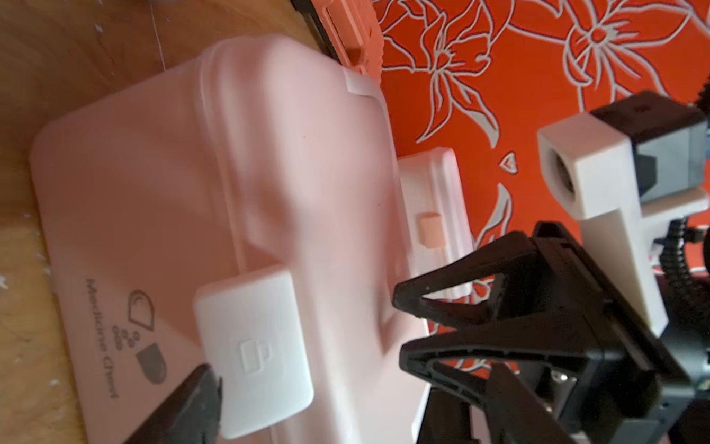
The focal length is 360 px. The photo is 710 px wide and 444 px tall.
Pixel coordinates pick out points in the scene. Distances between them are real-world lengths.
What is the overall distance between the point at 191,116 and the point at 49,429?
164 millimetres

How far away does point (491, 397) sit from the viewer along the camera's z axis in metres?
0.10

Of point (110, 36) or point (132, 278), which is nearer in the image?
point (132, 278)

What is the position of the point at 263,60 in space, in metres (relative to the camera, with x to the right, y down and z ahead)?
(-0.034, -0.057, 0.128)

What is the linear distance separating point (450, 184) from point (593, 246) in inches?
14.23

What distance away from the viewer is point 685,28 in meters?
0.61

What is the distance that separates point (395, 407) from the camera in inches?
7.36

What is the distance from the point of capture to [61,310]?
0.614ft

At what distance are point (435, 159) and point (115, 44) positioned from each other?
40.5 cm

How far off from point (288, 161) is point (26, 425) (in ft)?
0.57

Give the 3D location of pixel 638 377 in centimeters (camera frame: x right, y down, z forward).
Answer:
(10.9, 5.5, 14.5)

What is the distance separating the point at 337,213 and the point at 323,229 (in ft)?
0.05

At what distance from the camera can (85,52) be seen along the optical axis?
0.21 m

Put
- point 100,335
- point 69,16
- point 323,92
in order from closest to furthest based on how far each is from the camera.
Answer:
1. point 323,92
2. point 100,335
3. point 69,16

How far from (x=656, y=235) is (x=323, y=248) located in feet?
0.42

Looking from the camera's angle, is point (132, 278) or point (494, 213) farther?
point (494, 213)

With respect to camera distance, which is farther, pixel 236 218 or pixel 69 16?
pixel 69 16

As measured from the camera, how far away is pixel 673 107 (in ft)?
0.42

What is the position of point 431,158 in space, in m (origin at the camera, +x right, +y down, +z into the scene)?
(0.114, -0.091, 0.522)

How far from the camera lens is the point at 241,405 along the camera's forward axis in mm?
119

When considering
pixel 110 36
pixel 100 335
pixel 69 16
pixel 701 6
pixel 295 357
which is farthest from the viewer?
pixel 701 6

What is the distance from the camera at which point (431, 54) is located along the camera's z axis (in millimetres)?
778

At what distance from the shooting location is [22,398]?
0.17m
